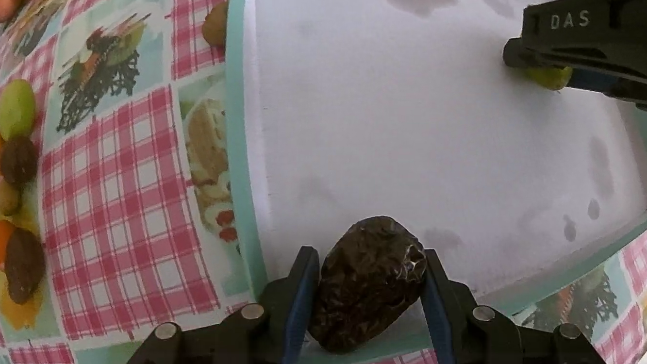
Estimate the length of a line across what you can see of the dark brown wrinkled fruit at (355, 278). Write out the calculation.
Real span ≈ 3.4 cm
Endpoints: (329, 252), (396, 319)
Apparent span = sqrt((396 - 329)^2 + (319 - 252)^2) = 95 px
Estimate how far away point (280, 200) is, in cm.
12.9
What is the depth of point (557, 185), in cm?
15.4
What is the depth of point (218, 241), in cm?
12.3
